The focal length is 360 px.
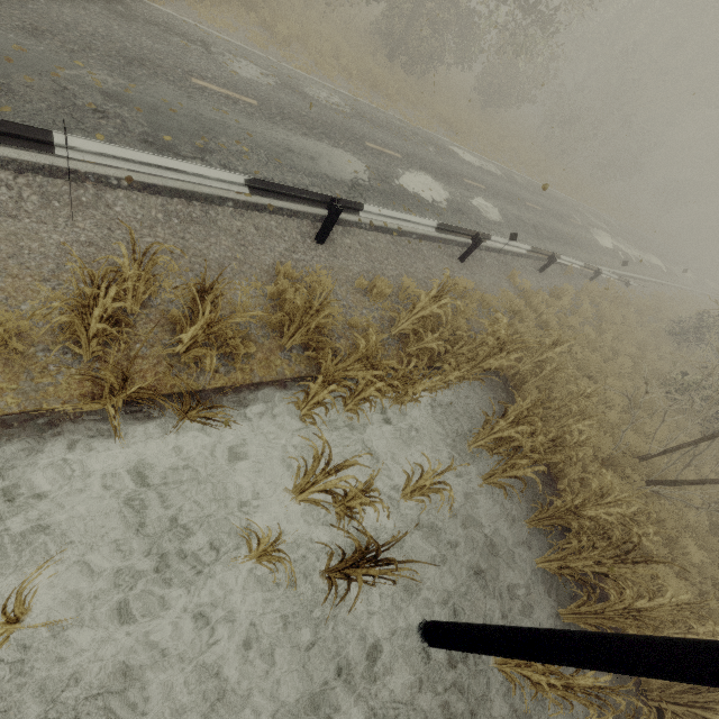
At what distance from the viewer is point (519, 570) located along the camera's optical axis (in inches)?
237

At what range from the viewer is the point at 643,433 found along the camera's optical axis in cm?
988

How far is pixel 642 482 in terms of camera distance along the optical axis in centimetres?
823

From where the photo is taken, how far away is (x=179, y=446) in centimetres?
455

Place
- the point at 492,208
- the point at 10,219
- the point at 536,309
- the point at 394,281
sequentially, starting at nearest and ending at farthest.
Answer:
the point at 10,219 → the point at 394,281 → the point at 536,309 → the point at 492,208

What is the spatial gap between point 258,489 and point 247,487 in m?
0.15

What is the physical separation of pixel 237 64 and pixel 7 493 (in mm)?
11164

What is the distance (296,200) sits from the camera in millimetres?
6797

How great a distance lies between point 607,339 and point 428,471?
37.5 ft

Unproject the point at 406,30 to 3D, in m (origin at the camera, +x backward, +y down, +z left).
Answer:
(-17.66, -16.14, -2.29)

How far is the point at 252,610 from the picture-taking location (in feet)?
13.2

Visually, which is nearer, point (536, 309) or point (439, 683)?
point (439, 683)

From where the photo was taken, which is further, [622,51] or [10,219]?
[622,51]

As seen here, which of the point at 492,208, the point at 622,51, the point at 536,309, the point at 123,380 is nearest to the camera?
the point at 123,380

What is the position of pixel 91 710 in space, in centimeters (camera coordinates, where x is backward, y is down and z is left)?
(-310, 303, 231)

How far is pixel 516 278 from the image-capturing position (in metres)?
11.7

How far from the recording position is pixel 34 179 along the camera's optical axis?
501 centimetres

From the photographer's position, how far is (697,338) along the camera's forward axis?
17.7 meters

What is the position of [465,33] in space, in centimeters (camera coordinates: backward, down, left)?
(-2039, -1851, -602)

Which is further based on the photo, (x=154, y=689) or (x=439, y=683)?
(x=439, y=683)

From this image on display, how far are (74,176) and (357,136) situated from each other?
8351 mm

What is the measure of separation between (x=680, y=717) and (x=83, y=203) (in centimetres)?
1176

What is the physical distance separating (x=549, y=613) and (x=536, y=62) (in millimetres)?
30912
